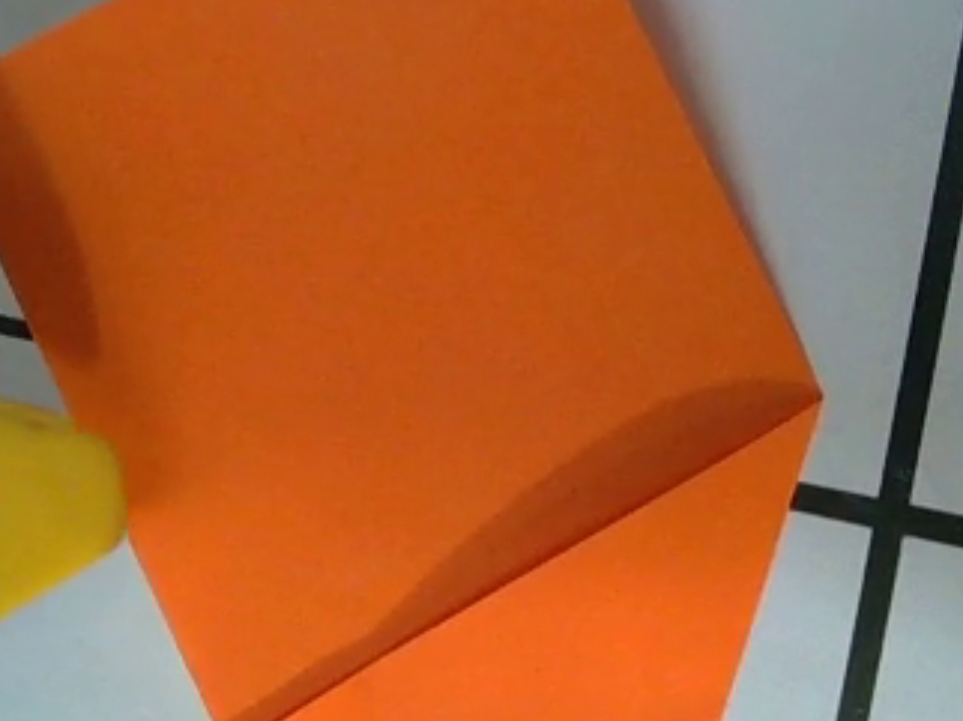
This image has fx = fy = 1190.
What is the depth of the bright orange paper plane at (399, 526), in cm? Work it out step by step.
Real size ≈ 9.7 cm
Edge pixels: (176, 639), (791, 329)
Apparent size = √((791 - 176)² + (639 - 329)²) = 689 px
Depth = focal length · real size / apparent size = 1190 · 9.7 / 689 = 16.8 cm
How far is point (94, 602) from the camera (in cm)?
22.7
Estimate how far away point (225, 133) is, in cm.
17.1
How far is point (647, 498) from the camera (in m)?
0.163
